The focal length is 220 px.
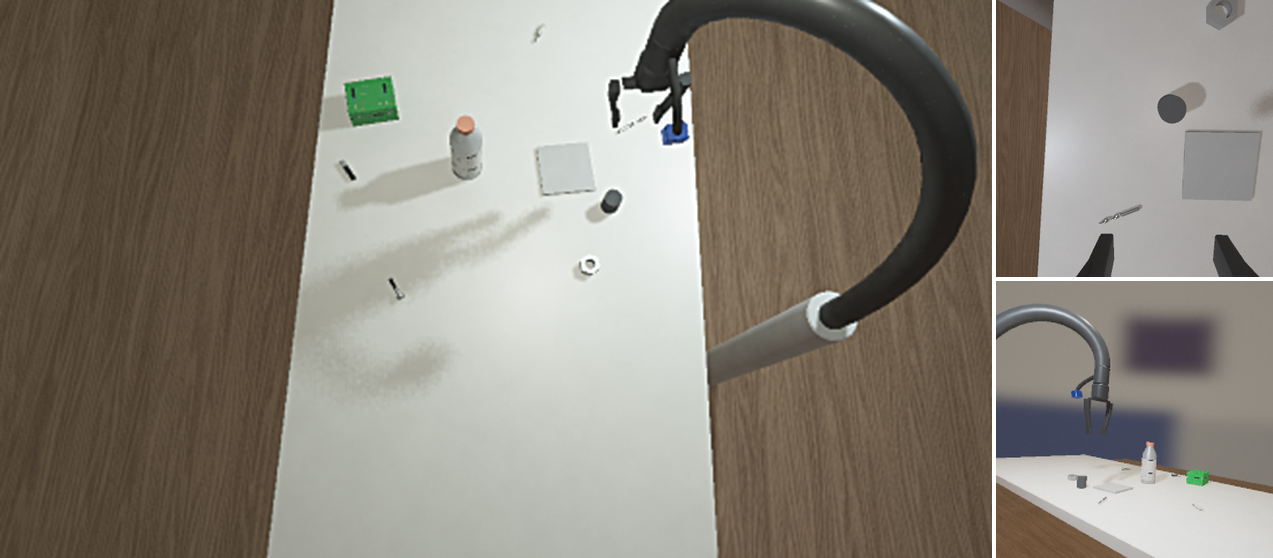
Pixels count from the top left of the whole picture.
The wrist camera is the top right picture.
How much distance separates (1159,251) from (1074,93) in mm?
271

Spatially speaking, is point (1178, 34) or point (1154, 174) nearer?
point (1178, 34)

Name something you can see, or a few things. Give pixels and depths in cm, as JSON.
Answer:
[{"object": "nut", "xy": [1227, 5], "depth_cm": 26.1}, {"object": "cylinder", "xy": [1171, 108], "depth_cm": 26.3}, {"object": "tile", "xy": [1219, 165], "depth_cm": 30.7}]

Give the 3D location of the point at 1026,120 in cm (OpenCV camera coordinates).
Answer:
(-48.4, -8.0, 103.3)

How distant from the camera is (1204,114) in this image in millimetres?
300

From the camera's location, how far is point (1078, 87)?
0.304 metres

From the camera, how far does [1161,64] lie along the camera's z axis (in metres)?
0.290

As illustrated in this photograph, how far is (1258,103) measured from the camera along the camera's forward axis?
29.1 cm

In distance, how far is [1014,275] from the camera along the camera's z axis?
4.030 feet

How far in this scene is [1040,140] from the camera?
1049 millimetres

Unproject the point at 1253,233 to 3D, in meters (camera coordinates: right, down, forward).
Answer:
(0.181, 0.145, 0.334)

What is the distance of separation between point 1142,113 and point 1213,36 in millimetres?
131

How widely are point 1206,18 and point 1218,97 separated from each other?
0.099m

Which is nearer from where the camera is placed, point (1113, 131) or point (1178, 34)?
point (1178, 34)

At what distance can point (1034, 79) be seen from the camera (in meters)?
0.989

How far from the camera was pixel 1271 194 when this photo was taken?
12.52 inches

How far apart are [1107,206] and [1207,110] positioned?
0.660 ft
